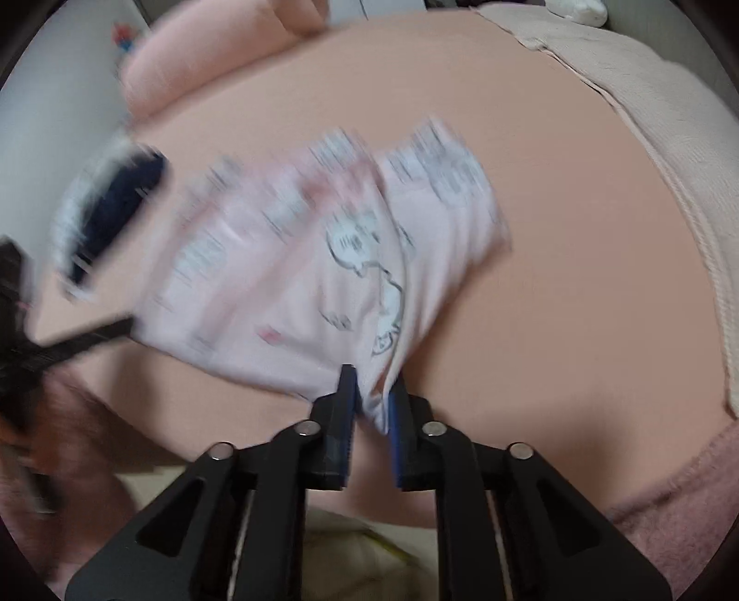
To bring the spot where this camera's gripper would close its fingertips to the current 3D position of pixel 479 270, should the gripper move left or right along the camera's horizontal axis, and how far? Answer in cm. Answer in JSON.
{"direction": "right", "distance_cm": 8.1}

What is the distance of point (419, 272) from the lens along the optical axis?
0.178 meters

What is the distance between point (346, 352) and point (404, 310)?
0.045 metres

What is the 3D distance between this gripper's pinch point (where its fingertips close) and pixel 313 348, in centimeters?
6.9

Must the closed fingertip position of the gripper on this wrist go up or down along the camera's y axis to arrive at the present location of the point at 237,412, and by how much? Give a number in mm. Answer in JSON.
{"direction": "down", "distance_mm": 57}

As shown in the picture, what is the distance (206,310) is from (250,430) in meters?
0.107

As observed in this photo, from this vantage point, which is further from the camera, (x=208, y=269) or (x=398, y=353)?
(x=208, y=269)

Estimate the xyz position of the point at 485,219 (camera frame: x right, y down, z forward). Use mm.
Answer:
(86, -62, 194)

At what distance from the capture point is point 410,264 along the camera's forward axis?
0.181 m

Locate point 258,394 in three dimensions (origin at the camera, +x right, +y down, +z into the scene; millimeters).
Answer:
(-92, 76, 217)

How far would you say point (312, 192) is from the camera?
9.30 inches

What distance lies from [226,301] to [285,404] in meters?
0.095

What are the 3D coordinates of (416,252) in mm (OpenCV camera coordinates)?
(31, -34, 185)

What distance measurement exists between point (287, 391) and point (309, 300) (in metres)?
0.071

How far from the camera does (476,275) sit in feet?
0.654

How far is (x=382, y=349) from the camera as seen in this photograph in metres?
0.155

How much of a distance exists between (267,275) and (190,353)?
0.102 m

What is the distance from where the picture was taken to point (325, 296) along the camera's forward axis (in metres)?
0.188

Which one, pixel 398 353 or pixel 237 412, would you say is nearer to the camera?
pixel 398 353

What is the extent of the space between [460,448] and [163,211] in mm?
450

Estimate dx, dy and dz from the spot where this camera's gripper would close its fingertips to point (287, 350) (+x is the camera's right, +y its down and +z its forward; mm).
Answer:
(-59, -3, 64)

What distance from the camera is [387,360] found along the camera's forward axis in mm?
151

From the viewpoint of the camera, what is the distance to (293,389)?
0.635ft

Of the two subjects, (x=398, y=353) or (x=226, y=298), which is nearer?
(x=398, y=353)

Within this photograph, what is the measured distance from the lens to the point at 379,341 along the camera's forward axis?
159 mm
